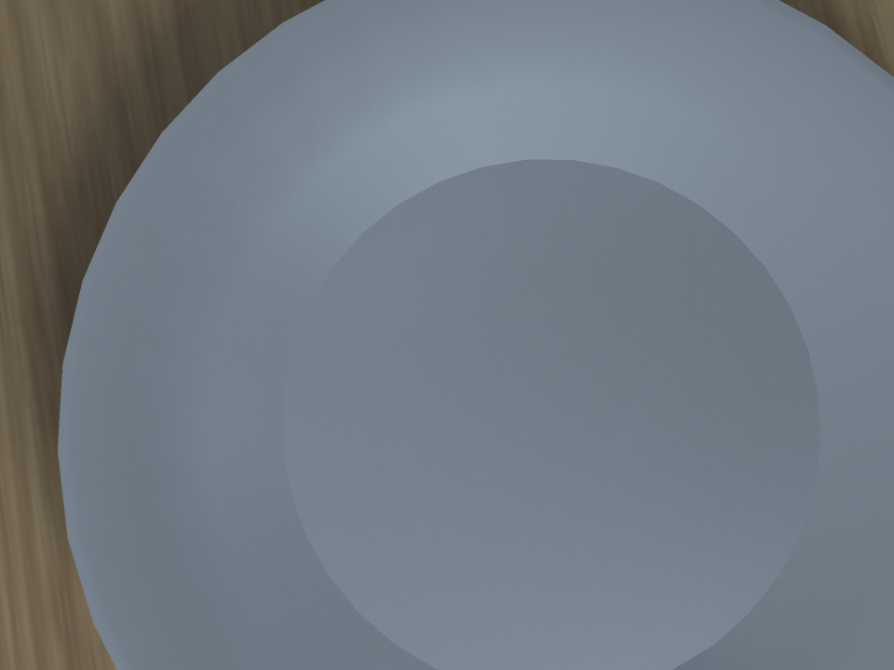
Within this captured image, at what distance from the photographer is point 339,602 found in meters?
0.29

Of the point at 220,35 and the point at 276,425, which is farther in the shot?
the point at 220,35

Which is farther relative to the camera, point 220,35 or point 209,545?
point 220,35

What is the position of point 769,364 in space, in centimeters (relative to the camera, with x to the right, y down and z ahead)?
(8.1, 0.7, 30.0)

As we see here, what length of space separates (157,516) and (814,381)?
165 mm

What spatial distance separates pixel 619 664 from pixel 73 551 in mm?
132

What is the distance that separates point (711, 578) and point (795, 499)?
0.03 meters

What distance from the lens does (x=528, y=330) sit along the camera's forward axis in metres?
0.30

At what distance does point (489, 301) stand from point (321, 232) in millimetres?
46

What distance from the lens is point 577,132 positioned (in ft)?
1.01

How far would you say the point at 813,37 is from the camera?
0.29 m

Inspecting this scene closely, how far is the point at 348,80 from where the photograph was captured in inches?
11.80

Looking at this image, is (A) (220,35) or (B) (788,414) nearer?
(B) (788,414)

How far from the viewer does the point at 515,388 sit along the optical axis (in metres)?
0.30

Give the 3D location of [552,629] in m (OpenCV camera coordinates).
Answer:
(0.026, 0.072, 0.289)

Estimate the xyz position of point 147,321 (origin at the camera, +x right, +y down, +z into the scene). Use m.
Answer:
(-0.073, -0.003, 0.288)

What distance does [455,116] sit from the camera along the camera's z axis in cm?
30.6

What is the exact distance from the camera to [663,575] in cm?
29.2

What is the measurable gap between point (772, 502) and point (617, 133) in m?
0.10

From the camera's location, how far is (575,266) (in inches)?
11.98

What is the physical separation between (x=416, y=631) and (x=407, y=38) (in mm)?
147
